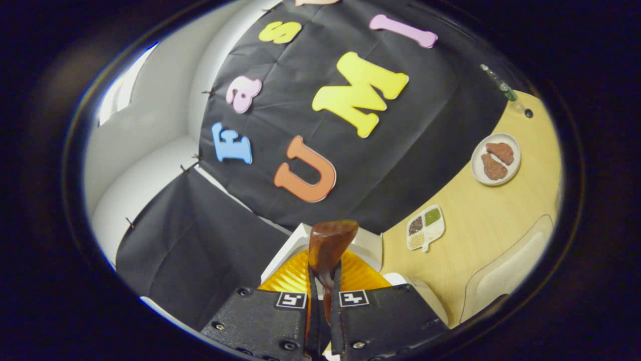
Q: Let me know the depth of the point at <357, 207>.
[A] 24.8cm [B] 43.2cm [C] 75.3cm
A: C
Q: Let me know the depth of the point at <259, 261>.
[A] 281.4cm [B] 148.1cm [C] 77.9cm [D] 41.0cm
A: C
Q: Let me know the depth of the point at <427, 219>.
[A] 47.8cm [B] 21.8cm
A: A
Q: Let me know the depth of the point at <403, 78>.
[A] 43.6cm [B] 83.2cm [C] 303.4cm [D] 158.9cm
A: A
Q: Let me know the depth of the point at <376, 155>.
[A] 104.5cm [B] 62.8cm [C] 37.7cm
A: B
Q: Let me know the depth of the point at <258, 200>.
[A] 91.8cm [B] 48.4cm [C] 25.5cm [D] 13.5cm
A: A
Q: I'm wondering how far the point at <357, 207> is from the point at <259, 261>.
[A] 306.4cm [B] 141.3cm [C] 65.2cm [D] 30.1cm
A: C
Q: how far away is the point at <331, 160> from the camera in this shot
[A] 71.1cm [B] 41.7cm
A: A
